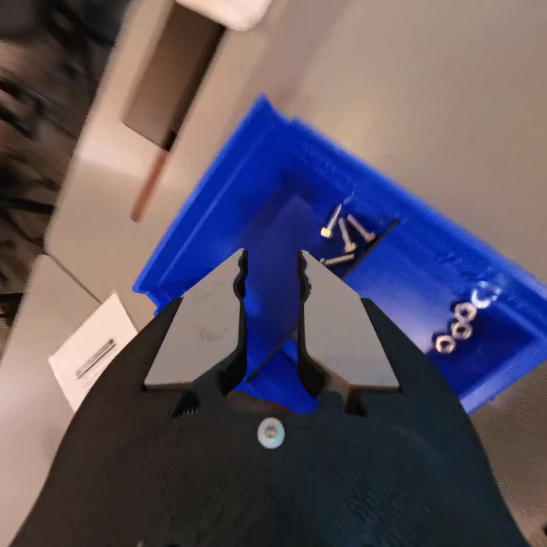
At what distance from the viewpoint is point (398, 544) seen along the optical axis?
3.7 centimetres

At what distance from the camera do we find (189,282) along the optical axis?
286 mm

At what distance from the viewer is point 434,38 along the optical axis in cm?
22.8

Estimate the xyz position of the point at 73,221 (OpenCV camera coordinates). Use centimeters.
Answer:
(-34.9, -9.1, 40.0)

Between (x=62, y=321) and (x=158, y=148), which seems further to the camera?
(x=62, y=321)

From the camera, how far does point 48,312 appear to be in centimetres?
42.9

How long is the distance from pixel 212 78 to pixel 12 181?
7.533ft

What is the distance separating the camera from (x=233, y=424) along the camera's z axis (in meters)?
0.051

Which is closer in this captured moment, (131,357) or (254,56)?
(131,357)

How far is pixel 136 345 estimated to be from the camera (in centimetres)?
7.3

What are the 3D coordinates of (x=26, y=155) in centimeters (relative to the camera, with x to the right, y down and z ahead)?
(-172.8, -82.7, 160.8)

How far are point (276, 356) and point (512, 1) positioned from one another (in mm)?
415

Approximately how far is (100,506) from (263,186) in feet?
0.860

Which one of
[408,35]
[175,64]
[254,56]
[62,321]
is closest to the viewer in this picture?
[408,35]

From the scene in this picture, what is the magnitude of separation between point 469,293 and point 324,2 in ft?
1.141

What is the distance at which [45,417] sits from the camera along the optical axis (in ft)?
1.458

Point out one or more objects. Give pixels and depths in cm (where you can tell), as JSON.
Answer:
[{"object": "white paper", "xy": [89, 349], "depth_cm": 39.6}, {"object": "black divider", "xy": [367, 251]}, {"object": "blue plastic bin", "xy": [225, 189], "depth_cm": 22.3}]

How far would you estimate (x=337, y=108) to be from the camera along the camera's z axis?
0.259 metres
